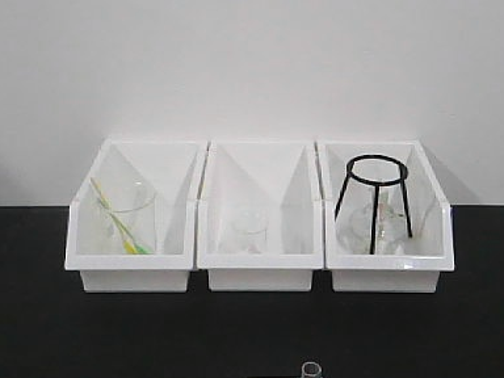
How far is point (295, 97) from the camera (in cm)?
94.1
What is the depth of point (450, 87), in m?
0.933
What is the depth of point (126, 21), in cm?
89.2
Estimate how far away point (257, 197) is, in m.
0.994
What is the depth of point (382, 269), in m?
0.784
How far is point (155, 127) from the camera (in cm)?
95.9
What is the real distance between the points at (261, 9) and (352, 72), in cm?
15.7
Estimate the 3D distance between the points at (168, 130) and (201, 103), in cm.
6.6
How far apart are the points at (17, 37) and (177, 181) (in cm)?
30.8
